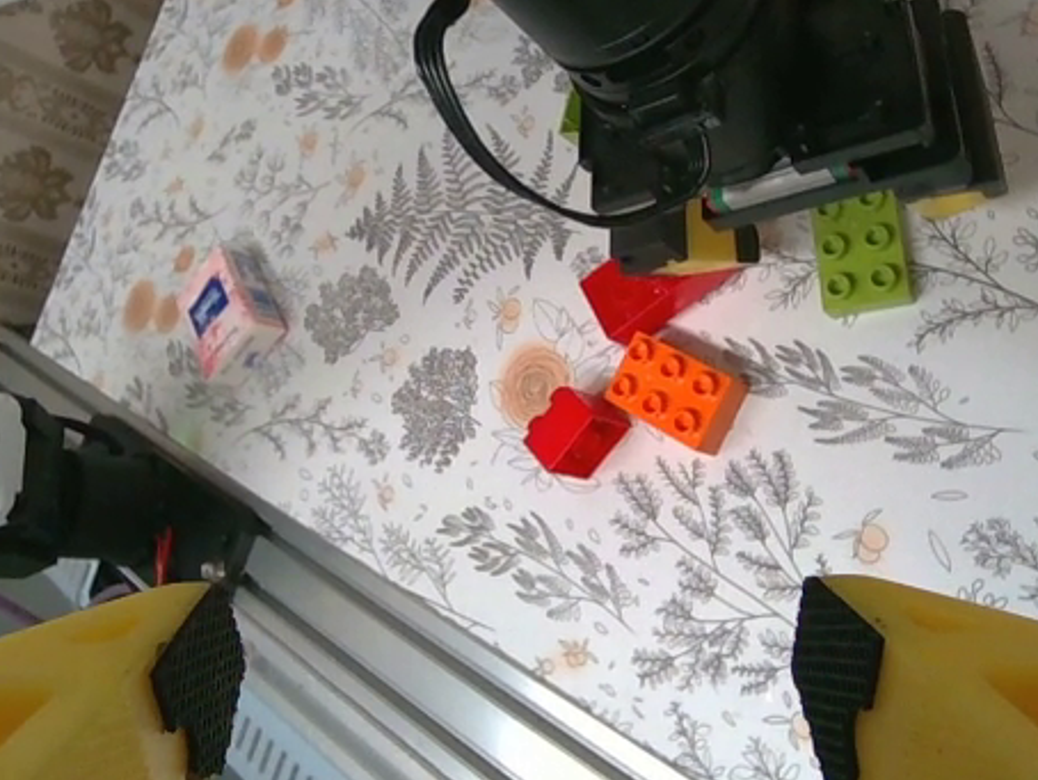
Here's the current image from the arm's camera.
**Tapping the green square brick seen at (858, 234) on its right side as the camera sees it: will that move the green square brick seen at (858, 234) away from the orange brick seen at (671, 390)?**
no

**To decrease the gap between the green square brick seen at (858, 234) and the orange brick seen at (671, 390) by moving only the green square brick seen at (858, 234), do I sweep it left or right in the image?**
left

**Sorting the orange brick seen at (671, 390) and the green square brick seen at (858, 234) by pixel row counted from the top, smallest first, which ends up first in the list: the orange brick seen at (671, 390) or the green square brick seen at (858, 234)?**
the green square brick

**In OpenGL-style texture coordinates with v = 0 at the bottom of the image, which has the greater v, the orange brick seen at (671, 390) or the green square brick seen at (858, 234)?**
the green square brick

